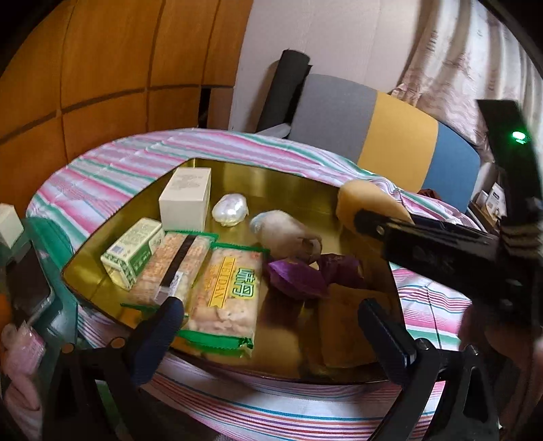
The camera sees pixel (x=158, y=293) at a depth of 14 cm.
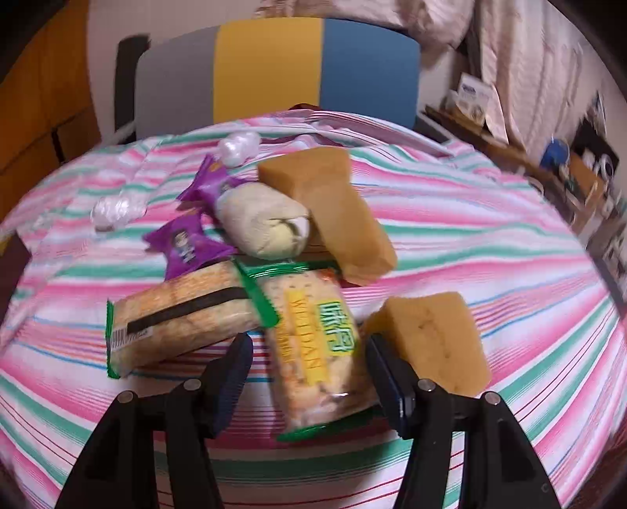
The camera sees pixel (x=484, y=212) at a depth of 26 cm.
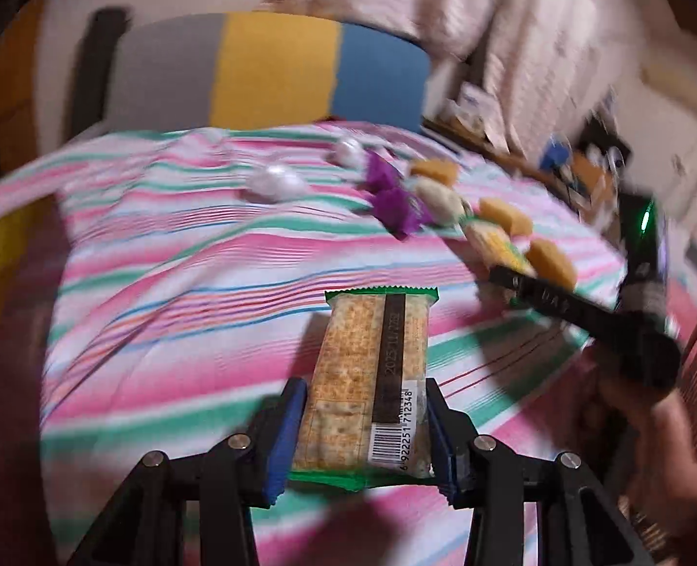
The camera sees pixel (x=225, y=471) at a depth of 6 cm.
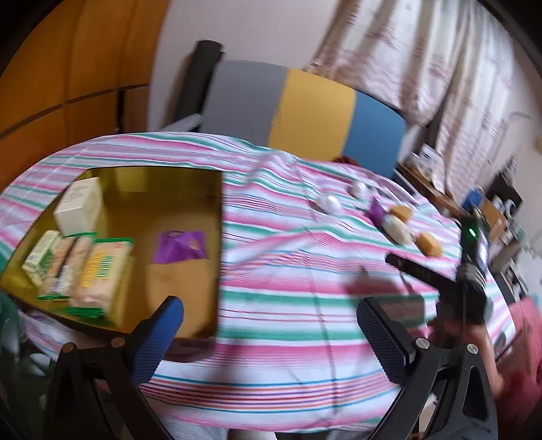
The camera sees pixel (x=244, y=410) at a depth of 13 cm.
